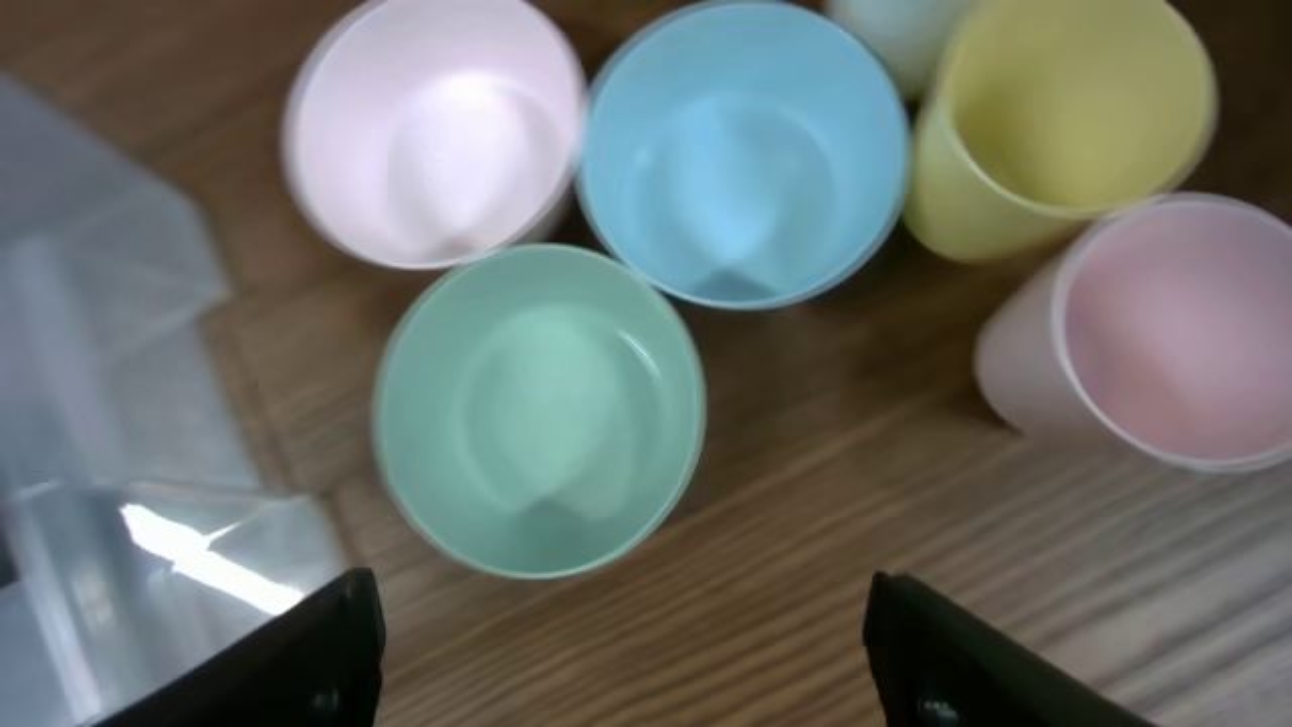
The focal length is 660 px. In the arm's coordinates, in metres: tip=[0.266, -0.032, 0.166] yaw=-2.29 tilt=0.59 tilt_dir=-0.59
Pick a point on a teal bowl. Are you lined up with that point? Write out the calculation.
Teal bowl: pixel (540, 412)
Spot straight below the gripper: (679, 514)
Error right in the picture ≈ -0.060 m
Error up in the picture ≈ 0.042 m
Picture right, in the arm's axes = (cos(yaw), sin(yaw)) = (cos(-2.29), sin(-2.29)) = (-0.659, -0.752)
Picture up, in the arm's axes = (-sin(yaw), cos(yaw)) = (0.752, -0.659)
Move = error right * picture right + error up * picture up = -0.060 * (-0.659, -0.752) + 0.042 * (0.752, -0.659) = (0.071, 0.017) m
New position = tip + move = (0.266, -0.032) + (0.071, 0.017) = (0.337, -0.015) m
Length of the move = sqrt(0.071^2 + 0.017^2) = 0.073 m
Lined up (within 0.02 m)? 0.073 >= 0.02, so no
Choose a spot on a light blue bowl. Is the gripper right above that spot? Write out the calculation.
Light blue bowl: pixel (741, 174)
Spot straight below the gripper: (679, 514)
Error right in the picture ≈ 0.027 m
Error up in the picture ≈ 0.146 m
Picture right, in the arm's axes = (cos(yaw), sin(yaw)) = (cos(-2.29), sin(-2.29)) = (-0.659, -0.752)
Picture up, in the arm's axes = (-sin(yaw), cos(yaw)) = (0.752, -0.659)
Move = error right * picture right + error up * picture up = 0.027 * (-0.659, -0.752) + 0.146 * (0.752, -0.659) = (0.092, -0.117) m
New position = tip + move = (0.266, -0.032) + (0.092, -0.117) = (0.358, -0.149) m
Length of the move = sqrt(0.092^2 + (-0.117)^2) = 0.149 m
Lined up (within 0.02 m)? 0.149 >= 0.02, so no
